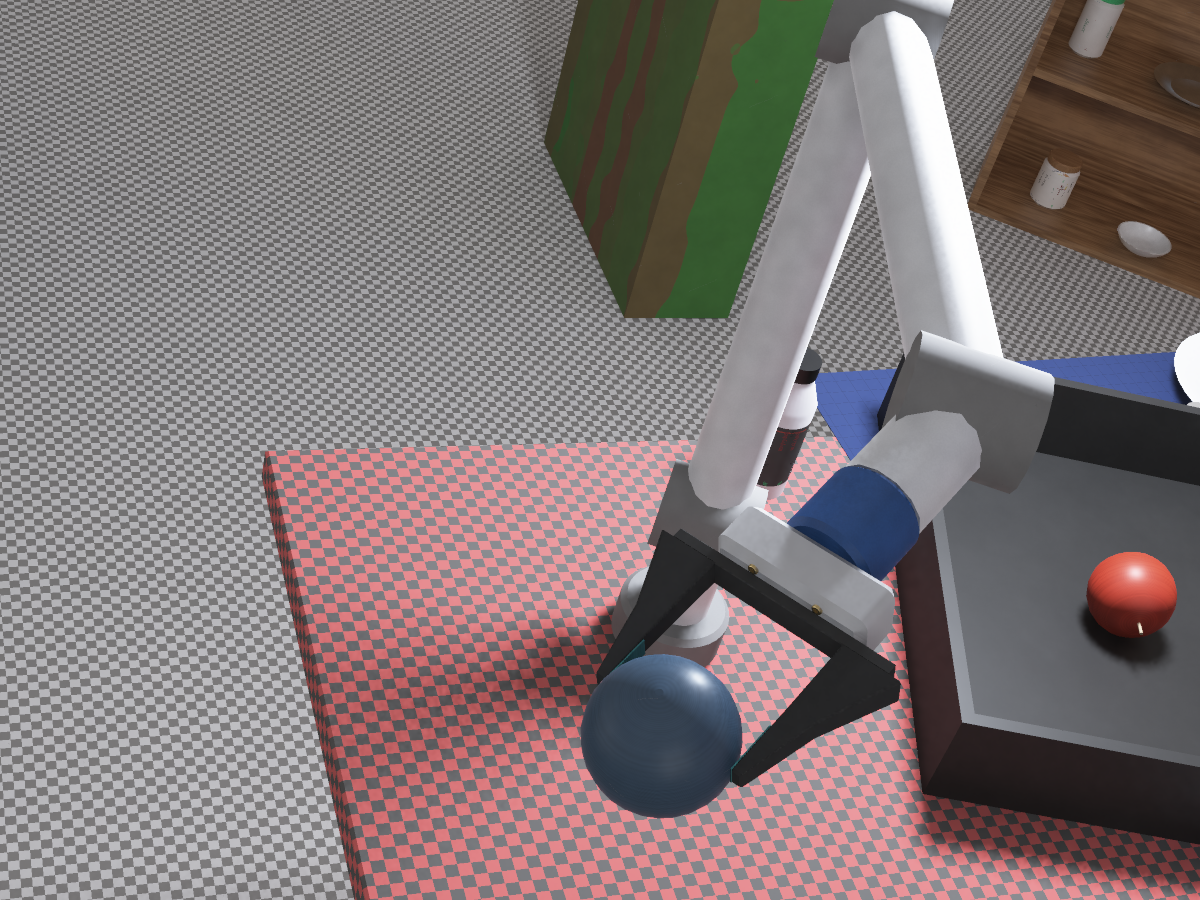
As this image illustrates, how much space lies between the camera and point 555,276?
2.876 metres

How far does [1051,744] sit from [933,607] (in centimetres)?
13.7

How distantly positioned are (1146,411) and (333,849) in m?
1.007

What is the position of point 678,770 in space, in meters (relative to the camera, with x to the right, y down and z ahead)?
(0.031, 0.126, 0.711)

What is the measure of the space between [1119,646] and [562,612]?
0.431 m

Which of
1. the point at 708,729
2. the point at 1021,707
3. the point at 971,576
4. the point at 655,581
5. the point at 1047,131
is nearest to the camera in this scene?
the point at 708,729

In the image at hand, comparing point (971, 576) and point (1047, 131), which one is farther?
point (1047, 131)

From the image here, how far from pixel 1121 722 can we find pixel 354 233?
180.1 centimetres

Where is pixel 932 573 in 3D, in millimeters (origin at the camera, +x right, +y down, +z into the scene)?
(236, 88, 1279)

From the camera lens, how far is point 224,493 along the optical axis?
2.347m

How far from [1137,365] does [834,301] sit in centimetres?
136.2

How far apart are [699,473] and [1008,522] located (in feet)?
1.267

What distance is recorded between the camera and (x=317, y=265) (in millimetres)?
2756

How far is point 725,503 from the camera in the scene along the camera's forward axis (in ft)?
3.798

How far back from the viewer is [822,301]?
1106 millimetres

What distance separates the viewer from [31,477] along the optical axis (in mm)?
2290

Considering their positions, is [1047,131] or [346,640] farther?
[1047,131]

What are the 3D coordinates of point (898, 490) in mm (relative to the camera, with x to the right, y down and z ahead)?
(131, 18, 792)

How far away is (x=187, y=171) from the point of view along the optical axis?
286.1 cm

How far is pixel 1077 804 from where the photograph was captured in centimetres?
120.7

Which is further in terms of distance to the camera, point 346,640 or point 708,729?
point 346,640

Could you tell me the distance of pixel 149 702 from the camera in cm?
207.0

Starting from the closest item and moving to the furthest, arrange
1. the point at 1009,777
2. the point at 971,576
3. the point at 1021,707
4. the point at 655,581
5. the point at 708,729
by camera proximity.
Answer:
the point at 708,729, the point at 655,581, the point at 1009,777, the point at 1021,707, the point at 971,576
